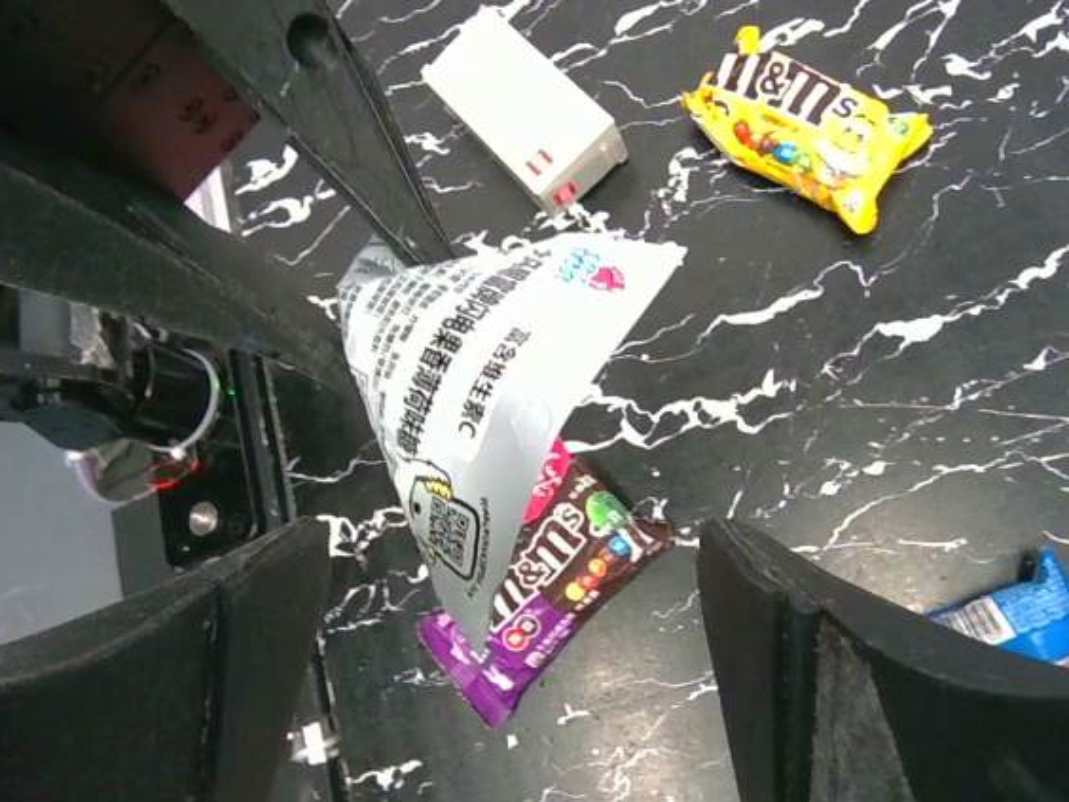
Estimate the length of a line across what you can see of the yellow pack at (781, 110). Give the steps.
True size ≈ 10.1 cm
Endpoints: (715, 72), (890, 174)
Apparent size = √((890 - 715)² + (174 - 72)²) = 203 px
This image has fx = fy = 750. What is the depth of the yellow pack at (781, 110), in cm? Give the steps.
Depth = focal length × true size / apparent size = 750 × 10.1 / 203 = 37.3 cm
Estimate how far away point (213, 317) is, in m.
0.140
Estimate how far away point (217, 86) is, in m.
0.154
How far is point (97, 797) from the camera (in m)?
0.069
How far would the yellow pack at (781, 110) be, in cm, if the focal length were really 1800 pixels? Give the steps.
Depth = focal length × true size / apparent size = 1800 × 10.1 / 203 = 89.6 cm
